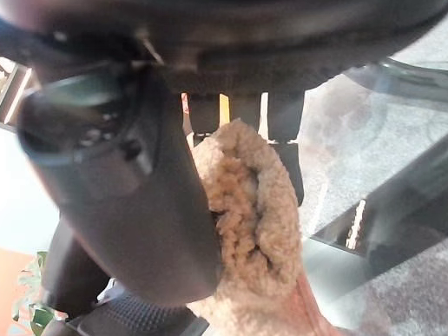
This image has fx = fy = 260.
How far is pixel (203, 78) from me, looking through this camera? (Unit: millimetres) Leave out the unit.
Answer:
64
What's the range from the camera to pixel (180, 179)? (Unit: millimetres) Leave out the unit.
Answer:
62
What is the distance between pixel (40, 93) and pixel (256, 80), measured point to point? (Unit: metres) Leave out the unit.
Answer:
0.048
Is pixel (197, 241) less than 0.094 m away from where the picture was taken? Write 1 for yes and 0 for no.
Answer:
1
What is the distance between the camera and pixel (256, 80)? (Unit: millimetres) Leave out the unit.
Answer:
67
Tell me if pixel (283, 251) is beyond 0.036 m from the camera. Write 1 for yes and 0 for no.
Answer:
1
